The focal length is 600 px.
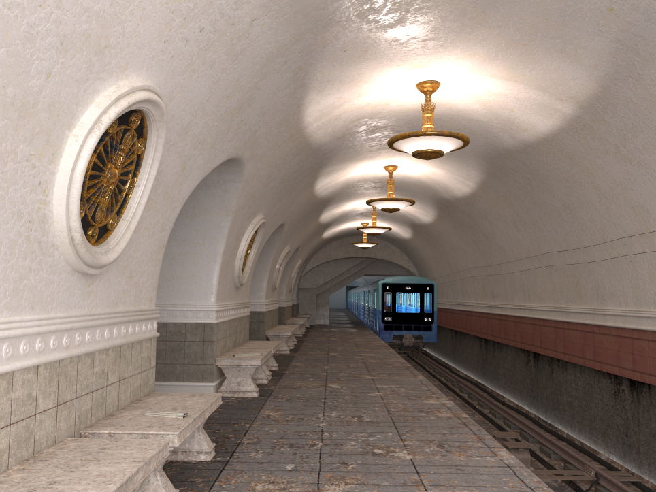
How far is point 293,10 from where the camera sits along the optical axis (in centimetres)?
463

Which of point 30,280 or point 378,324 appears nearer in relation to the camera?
point 30,280

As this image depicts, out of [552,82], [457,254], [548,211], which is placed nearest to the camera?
[552,82]

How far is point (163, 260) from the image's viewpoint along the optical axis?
8.02m

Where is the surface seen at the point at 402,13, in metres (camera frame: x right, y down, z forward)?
(0.68, -2.13, 5.55)

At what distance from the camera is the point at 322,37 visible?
539cm

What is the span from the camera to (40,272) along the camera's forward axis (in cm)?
316

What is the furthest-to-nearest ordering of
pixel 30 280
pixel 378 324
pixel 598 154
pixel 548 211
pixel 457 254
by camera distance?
pixel 378 324, pixel 457 254, pixel 548 211, pixel 598 154, pixel 30 280

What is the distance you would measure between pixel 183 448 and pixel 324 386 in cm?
424

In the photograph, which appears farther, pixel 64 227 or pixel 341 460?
pixel 341 460

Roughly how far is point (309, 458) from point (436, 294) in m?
17.6

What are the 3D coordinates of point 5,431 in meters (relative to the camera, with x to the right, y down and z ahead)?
(-1.53, 0.88, 2.86)

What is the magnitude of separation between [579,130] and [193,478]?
19.3 ft

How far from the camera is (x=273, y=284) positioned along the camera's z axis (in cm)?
1529

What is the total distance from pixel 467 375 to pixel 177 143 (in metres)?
15.0

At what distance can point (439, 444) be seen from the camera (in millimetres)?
5581

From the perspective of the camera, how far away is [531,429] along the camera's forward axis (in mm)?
10258

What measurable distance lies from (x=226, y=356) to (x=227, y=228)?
1.80 meters

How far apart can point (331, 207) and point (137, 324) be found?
11403 millimetres

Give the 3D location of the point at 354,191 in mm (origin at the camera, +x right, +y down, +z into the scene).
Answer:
(661, -1338, 14847)

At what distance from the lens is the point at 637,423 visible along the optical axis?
321 inches

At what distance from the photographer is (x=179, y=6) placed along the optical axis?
11.4 feet

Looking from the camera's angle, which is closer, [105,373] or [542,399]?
[105,373]
